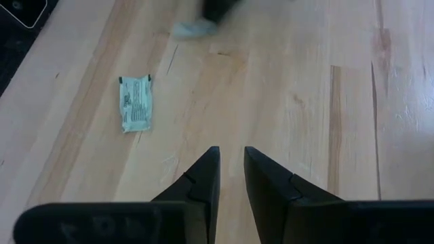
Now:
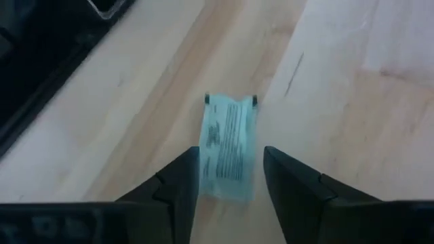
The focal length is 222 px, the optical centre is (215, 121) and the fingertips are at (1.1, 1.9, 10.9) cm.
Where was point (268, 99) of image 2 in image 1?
[158, 76]
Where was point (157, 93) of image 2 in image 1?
[86, 80]
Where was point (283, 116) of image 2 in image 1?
[167, 84]
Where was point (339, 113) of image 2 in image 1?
[196, 78]
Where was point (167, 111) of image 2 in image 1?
[96, 91]
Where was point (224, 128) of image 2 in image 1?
[132, 95]
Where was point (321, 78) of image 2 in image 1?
[187, 60]
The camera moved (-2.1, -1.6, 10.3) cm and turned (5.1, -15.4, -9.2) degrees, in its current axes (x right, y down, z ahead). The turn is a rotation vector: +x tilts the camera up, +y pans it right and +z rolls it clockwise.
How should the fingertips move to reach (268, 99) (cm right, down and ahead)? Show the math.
Same point in image 1: (158, 76)
Lens distortion: small
Without the rotation = (158, 76) rotated by (-5.1, 15.4, 9.2) degrees = (225, 94)
Disparity in x = 225 - 268 = -43 px
Pixels from centre = 225 - 215 = 10 px
Depth = (focal length * move right - pixels from centre * move ahead) / disparity = (222 * (-2.1) - 10 * 10.3) / (-43) = (-466.2 - 103) / (-43) = -569.2 / (-43) = 13.2 cm
Right of the camera = (x - centre x) * depth / focal length = (268 - 215) * 13.2 / 222 = 3.2 cm
Down from the camera = (y - centre y) * depth / focal length = (99 - 121) * 13.2 / 222 = -1.3 cm
From the fingertips = (right, down, depth) - fingertips = (3.2, -1.3, 13.2) - (1.1, 1.9, 10.9) = (2.1, -3.2, 2.3) cm
If I closed now, would that point be between the fingertips? no
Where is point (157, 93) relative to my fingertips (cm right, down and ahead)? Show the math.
Same point in image 1: (86, 80)
Lens distortion: small
Without the rotation = (86, 80) rotated by (-5.1, 15.4, 9.2) degrees = (163, 90)
Disparity in x = 163 - 157 = 6 px, too small to triangulate
Depth ≈ 14.5 cm
Right of the camera = (x - centre x) * depth / focal length = (157 - 215) * 14.5 / 222 = -3.8 cm
Down from the camera = (y - centre y) * depth / focal length = (93 - 121) * 14.5 / 222 = -1.8 cm
From the fingertips = (right, down, depth) - fingertips = (-3.8, -1.8, 14.5) - (1.1, 1.9, 10.9) = (-4.9, -3.7, 3.6) cm
If I closed now, would that point be between the fingertips? no
